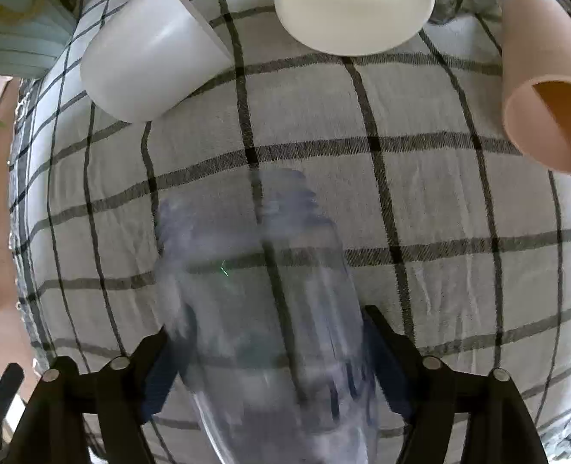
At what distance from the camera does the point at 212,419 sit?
8.2cm

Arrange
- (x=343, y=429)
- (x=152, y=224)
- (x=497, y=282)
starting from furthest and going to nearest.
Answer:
(x=152, y=224) → (x=497, y=282) → (x=343, y=429)

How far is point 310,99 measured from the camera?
0.121 m

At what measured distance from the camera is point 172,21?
0.242 ft

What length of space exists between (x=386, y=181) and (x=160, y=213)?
0.119 m

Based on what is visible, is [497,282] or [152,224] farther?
[152,224]

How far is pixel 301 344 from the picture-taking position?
0.089 m

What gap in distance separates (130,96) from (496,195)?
0.617 ft

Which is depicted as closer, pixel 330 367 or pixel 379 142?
pixel 330 367

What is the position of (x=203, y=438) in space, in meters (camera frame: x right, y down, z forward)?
(-0.055, 0.143, 0.136)

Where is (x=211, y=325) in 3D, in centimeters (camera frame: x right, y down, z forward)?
(-2.7, 3.5, 9.1)

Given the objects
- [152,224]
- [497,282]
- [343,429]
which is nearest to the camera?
[343,429]

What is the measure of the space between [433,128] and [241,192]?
0.101 m

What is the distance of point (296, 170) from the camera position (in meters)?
0.123

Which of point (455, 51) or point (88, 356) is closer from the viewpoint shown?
point (455, 51)

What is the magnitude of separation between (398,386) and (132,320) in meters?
0.154

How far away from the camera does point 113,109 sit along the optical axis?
0.101 metres

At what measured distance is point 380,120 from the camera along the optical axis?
115 millimetres

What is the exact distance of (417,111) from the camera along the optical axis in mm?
112

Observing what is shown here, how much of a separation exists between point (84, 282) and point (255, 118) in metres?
0.165

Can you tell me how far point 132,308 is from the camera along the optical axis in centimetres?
14.2

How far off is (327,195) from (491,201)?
0.287 feet

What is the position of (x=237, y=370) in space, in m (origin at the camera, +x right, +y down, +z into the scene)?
(-0.017, 0.050, 0.086)
